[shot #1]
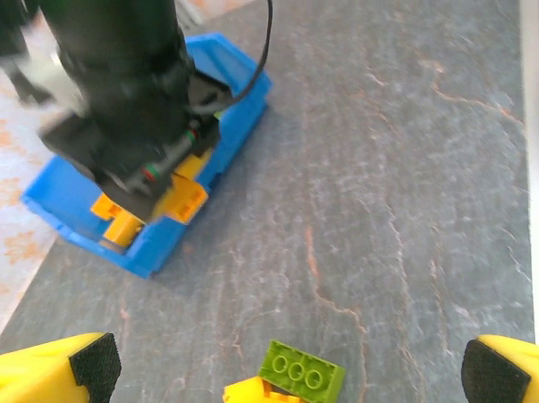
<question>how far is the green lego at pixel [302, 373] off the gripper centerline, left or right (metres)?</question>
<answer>Right 0.009 m.</answer>
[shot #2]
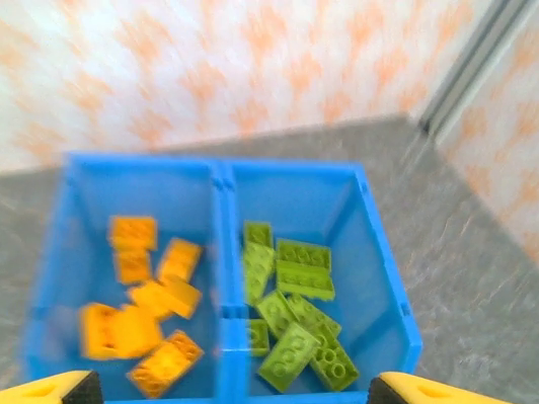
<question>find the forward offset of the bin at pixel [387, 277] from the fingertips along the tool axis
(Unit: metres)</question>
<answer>0.235 m.</answer>
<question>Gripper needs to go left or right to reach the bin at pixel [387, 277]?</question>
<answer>Right.</answer>
